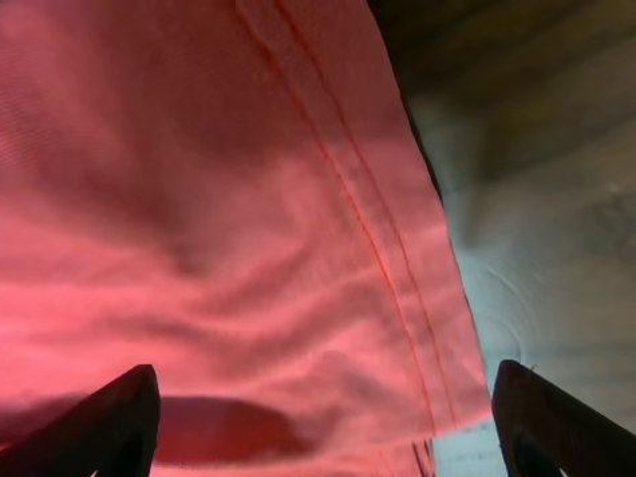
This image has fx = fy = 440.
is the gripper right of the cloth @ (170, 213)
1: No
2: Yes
2
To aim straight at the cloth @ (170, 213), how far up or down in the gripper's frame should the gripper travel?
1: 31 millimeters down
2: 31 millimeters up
2
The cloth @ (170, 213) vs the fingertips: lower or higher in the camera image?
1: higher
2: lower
1
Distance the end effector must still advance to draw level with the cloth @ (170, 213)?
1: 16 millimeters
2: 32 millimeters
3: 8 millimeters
2
